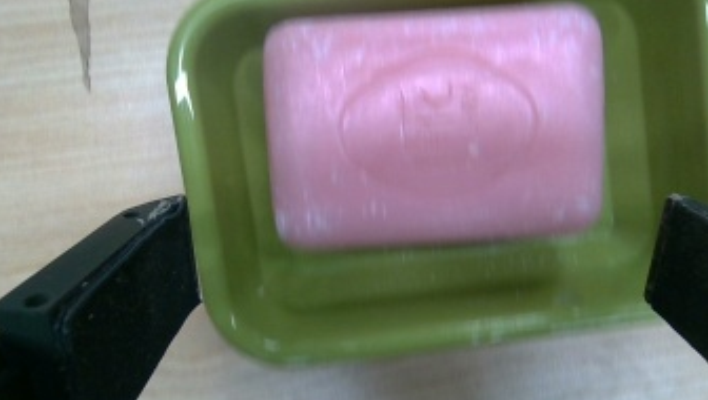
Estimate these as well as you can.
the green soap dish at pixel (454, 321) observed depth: 4 inches
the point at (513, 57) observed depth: 4 inches
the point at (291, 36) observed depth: 4 inches
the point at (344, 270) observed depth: 5 inches
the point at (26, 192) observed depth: 6 inches
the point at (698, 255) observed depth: 3 inches
